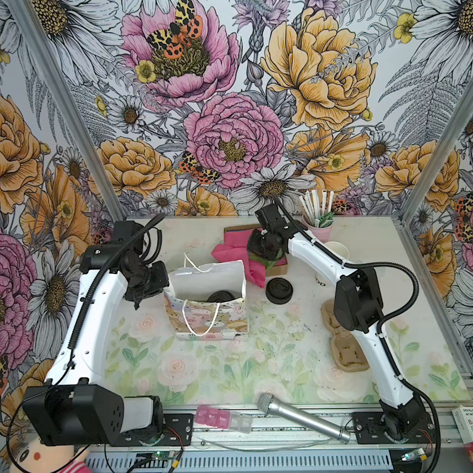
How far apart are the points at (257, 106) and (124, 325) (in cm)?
79.8
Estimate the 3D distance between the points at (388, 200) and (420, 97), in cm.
41.4
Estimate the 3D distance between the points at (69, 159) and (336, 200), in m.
0.958
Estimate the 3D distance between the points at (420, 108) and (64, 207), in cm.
113.4
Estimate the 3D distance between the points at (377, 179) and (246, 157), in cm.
50.7
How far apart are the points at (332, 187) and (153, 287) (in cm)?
79.6
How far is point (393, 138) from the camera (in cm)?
101.3
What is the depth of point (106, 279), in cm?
49.1
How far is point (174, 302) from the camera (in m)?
0.707
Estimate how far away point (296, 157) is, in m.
1.064
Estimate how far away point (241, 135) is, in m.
0.999
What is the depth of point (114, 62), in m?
0.828
